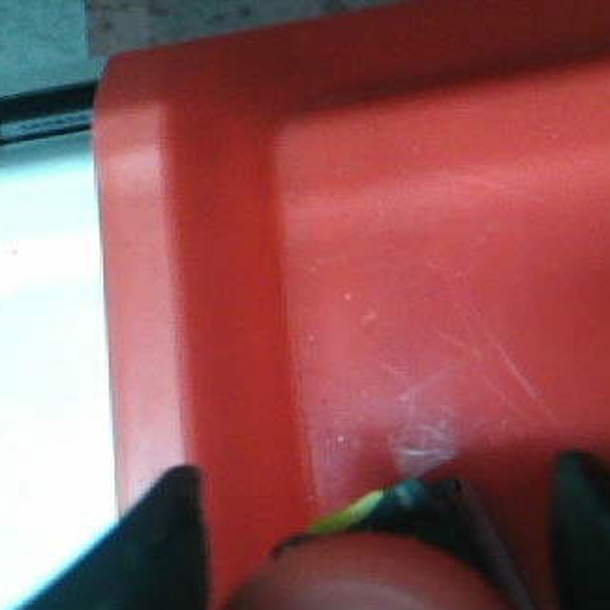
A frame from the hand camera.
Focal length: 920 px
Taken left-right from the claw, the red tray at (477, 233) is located 1.6 cm right.
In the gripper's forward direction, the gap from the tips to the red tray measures 6.9 cm.
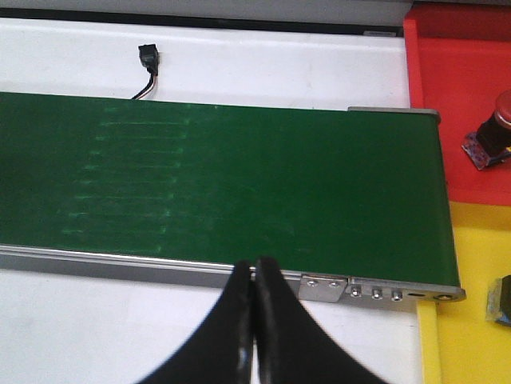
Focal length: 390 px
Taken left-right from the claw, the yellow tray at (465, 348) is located 16.5 cm right.
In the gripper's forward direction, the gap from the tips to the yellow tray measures 15.3 cm.
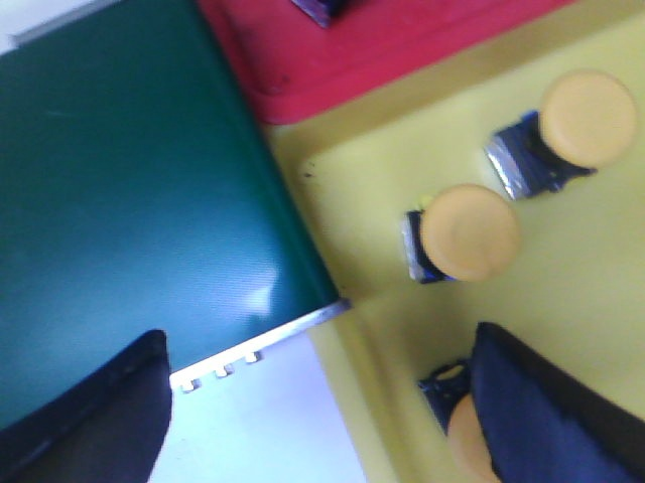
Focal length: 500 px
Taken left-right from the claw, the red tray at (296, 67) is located 1.7 cm left.
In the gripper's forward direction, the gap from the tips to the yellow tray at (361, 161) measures 17.2 cm.
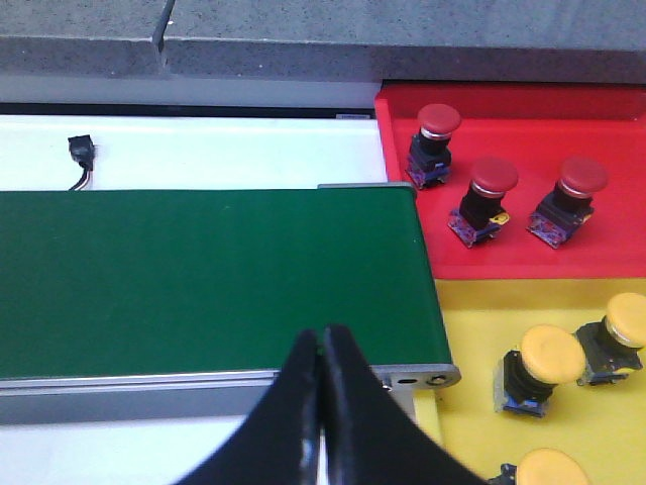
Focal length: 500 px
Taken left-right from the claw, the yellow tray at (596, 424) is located 18.7 cm right.
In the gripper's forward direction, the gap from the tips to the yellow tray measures 18.1 cm.
